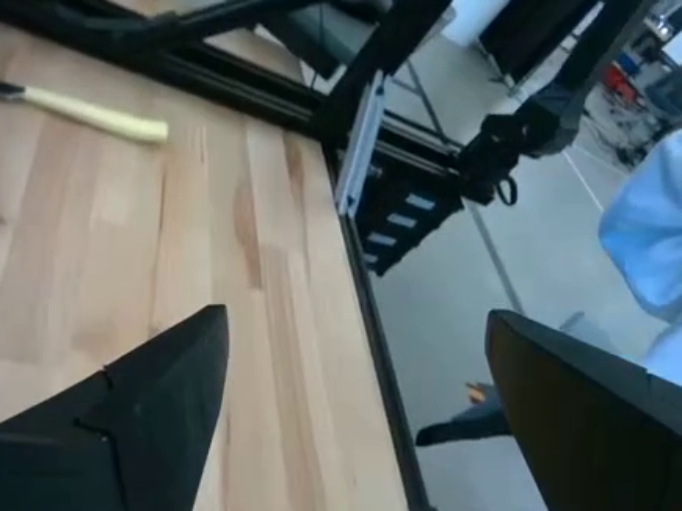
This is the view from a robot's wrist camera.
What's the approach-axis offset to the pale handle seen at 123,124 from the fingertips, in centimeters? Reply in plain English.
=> The approach-axis offset between the TCP and the pale handle seen at 123,124 is 32.4 cm.
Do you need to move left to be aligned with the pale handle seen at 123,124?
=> yep
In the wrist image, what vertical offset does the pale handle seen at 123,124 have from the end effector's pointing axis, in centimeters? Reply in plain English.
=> In the wrist camera image, the vertical offset of the pale handle seen at 123,124 from the gripper's pointing line is 0.3 cm up.
